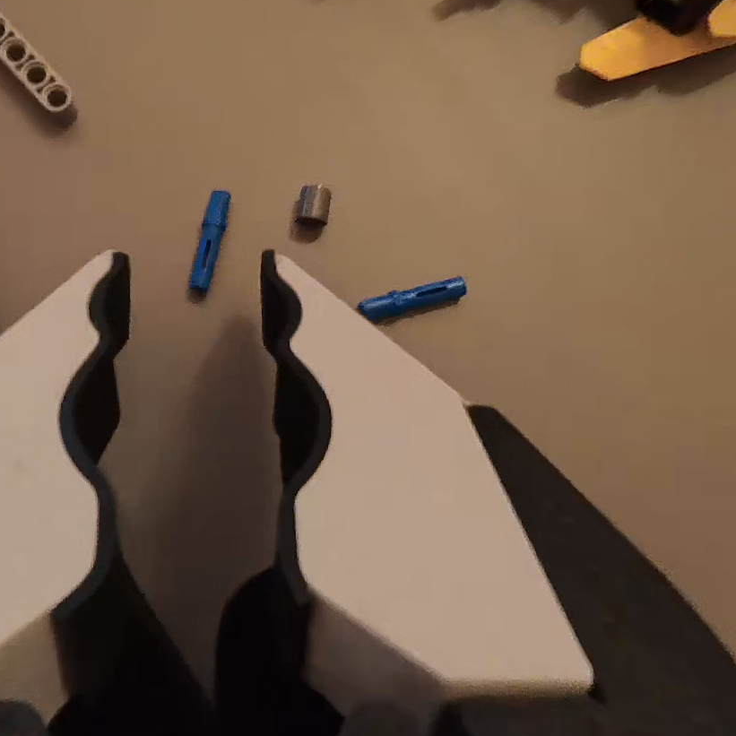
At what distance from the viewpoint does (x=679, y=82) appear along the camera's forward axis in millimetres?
192

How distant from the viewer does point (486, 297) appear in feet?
0.576

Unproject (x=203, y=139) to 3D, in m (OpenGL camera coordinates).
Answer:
(-0.041, 0.056, -0.168)

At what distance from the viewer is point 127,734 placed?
0.132m

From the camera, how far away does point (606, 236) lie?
183 millimetres

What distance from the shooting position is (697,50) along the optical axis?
0.186m

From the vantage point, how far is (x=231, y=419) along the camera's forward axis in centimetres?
16.0

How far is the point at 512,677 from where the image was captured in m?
0.069

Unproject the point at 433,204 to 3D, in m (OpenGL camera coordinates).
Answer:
(0.013, 0.039, -0.176)

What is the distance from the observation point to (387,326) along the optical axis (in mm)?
170

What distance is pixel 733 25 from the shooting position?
0.180 metres

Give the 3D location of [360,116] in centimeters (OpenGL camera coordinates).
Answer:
(-0.4, 6.1, -17.6)
